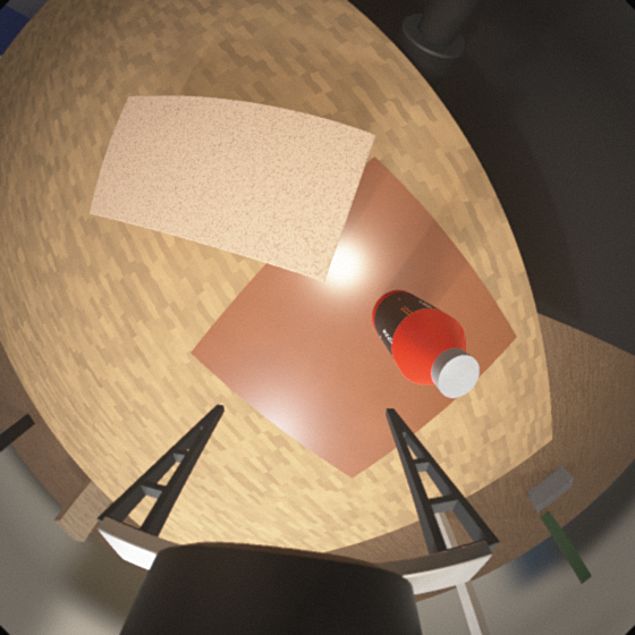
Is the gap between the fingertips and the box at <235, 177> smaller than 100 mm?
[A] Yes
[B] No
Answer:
[B]
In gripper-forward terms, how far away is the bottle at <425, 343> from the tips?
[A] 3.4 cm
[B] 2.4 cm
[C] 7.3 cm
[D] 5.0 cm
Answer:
[D]
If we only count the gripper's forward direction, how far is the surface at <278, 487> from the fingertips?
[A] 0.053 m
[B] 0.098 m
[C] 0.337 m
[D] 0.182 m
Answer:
[D]
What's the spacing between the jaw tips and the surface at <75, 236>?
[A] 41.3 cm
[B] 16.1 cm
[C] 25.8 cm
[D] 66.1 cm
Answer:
[A]
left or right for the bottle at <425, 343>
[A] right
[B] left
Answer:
[A]
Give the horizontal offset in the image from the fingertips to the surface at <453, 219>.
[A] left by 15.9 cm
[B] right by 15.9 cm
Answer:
[B]
